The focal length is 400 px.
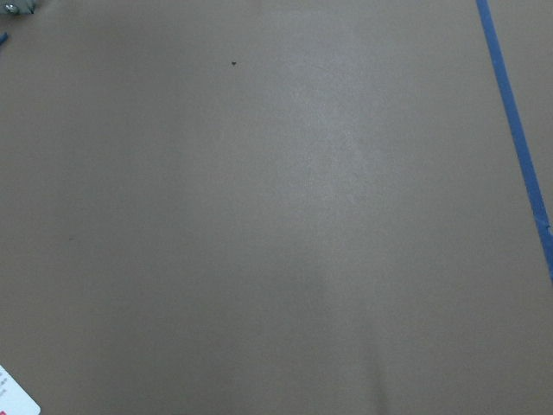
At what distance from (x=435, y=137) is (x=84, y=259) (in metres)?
0.264

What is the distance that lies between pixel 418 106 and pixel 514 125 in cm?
7.5

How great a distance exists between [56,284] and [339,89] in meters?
0.243

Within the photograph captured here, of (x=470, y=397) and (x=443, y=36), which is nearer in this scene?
(x=470, y=397)

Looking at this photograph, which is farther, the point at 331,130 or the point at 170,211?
the point at 331,130

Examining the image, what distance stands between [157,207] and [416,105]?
0.210 m

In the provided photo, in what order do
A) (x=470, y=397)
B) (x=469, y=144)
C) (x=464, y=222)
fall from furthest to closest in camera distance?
(x=469, y=144) → (x=464, y=222) → (x=470, y=397)

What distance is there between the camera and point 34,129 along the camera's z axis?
29.0 centimetres

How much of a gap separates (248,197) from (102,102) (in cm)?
13.4

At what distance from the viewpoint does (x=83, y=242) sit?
0.265 m

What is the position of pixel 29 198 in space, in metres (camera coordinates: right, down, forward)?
(-0.170, -0.005, 0.273)

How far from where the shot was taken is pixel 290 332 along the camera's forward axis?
0.250 m

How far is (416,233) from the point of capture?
0.277 meters

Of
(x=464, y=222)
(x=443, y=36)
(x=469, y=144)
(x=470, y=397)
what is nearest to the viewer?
(x=470, y=397)

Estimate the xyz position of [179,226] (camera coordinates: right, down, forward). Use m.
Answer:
(-0.067, 0.013, 0.271)

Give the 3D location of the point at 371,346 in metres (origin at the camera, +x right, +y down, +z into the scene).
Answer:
(0.059, 0.088, 0.250)

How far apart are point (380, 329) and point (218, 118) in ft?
0.612

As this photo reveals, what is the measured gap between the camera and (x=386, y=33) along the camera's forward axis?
33.3 cm

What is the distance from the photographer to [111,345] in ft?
0.801

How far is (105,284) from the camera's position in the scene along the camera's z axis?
0.257 meters

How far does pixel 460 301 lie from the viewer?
10.34 inches

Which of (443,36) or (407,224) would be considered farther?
(443,36)

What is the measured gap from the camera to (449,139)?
30.2 centimetres
